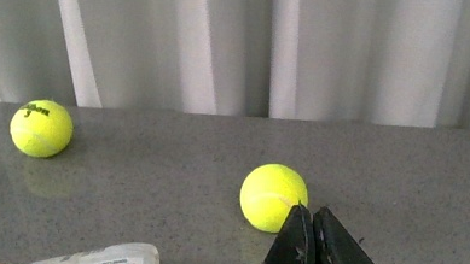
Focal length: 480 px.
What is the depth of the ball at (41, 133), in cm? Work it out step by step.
Physical span ~ 6.8 cm
Endpoints: (41, 100), (41, 157)
Span in the image = 157 - 100 = 57 px
Depth = focal length * physical span / span in the image = 480 * 6.8 / 57 = 57.3 cm
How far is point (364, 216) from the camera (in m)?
0.514
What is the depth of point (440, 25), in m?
0.599
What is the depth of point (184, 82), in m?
0.686
